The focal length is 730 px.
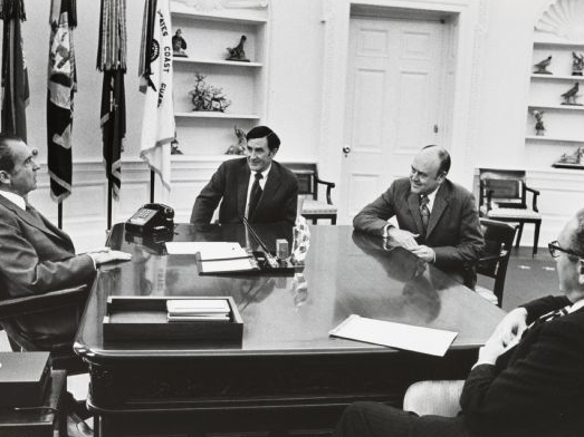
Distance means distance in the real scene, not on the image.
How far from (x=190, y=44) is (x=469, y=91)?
9.18 ft

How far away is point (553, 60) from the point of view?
302 inches

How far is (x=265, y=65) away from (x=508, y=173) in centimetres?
271

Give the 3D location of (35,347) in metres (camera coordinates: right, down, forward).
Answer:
(-0.94, 0.47, 2.69)

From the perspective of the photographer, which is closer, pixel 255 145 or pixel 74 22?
pixel 255 145

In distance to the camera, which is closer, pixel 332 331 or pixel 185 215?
pixel 332 331

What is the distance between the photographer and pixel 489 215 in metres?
6.87

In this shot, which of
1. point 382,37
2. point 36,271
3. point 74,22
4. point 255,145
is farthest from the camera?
point 382,37

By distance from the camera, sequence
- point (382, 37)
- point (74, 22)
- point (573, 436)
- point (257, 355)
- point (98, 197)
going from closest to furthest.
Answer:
point (573, 436)
point (257, 355)
point (74, 22)
point (98, 197)
point (382, 37)

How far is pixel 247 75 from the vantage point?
7.17 m

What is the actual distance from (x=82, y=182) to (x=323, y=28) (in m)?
2.75

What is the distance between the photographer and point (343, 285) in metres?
2.60

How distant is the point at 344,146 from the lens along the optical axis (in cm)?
744

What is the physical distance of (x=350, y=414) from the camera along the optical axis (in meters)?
1.84

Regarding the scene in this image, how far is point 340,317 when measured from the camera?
2197mm

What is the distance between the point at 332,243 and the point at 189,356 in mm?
1723

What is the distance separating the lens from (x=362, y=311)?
2.27 m

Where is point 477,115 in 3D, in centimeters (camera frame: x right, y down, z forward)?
(188, -105, 738)

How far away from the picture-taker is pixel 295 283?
8.56 feet

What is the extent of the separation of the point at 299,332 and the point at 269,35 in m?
5.30

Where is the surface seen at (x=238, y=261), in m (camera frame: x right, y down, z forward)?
(-0.21, 0.17, 2.88)

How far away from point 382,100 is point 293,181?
139 inches

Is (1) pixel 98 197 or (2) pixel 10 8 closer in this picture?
(2) pixel 10 8
